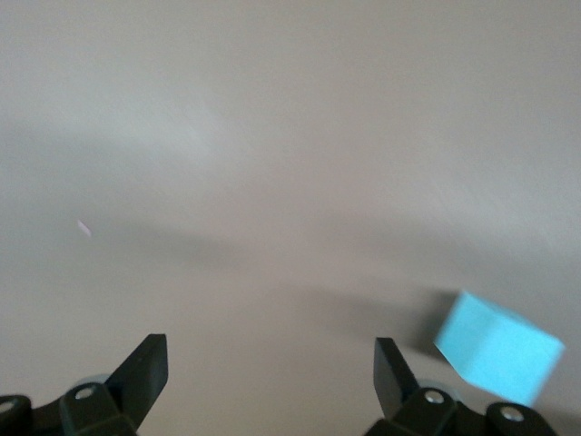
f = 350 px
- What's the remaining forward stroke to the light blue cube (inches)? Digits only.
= 4.3
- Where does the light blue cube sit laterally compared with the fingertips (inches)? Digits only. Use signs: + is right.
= +6.8
